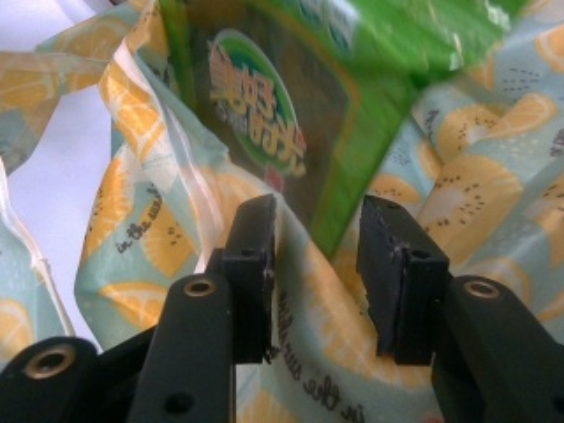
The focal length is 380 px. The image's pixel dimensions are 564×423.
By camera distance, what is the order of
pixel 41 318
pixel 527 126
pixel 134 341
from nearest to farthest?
pixel 134 341, pixel 41 318, pixel 527 126

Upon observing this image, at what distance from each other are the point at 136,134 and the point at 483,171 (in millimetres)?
113

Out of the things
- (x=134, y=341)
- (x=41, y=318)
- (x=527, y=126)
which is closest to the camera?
(x=134, y=341)

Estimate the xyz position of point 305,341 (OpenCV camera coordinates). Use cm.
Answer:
(0.5, 2.9, 8.5)

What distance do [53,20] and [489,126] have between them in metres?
0.408

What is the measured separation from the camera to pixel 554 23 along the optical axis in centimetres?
15.7

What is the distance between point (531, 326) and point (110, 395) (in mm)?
69

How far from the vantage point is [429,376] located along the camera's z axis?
7.8 cm

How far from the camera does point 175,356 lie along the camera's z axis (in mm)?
53

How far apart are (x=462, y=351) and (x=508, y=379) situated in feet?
0.040

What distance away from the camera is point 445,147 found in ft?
0.657

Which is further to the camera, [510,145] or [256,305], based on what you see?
[510,145]

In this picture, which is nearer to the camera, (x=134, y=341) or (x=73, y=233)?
(x=134, y=341)

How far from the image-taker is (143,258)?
0.396 feet

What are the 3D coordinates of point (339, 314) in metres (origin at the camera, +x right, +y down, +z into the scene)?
(0.013, 0.023, 0.085)

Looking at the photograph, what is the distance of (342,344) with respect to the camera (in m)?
0.082

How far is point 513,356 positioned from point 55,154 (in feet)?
0.936

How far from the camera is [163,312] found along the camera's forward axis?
0.063m

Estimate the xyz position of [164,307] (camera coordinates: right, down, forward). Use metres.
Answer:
(-0.020, 0.016, 0.064)

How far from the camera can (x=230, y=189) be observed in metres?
0.113

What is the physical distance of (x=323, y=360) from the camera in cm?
8.2

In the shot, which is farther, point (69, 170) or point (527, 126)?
point (69, 170)

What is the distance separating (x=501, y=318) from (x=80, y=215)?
229 millimetres
